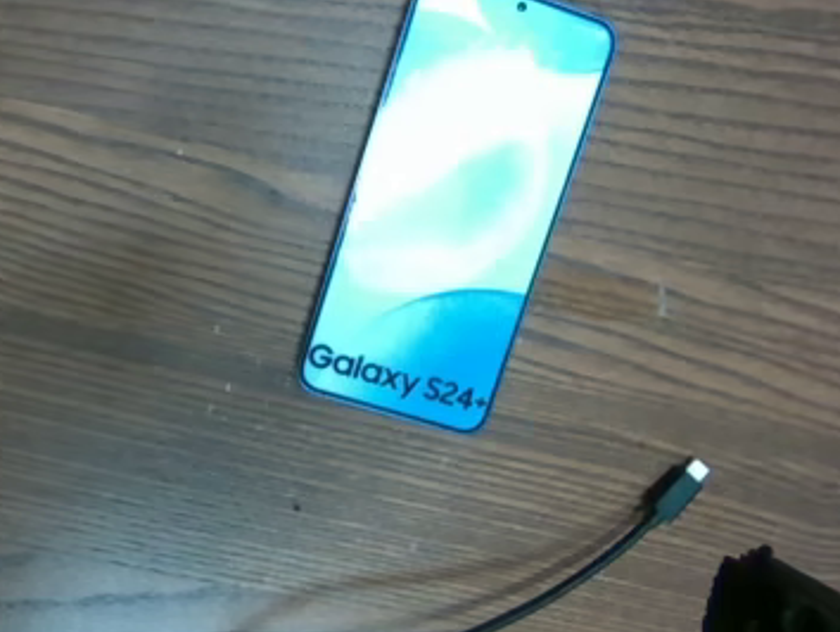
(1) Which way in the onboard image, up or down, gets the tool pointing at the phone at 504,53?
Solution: Up.
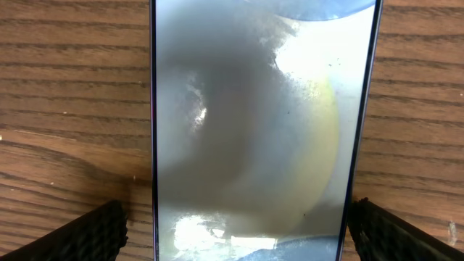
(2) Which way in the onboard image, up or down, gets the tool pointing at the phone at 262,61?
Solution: Up.
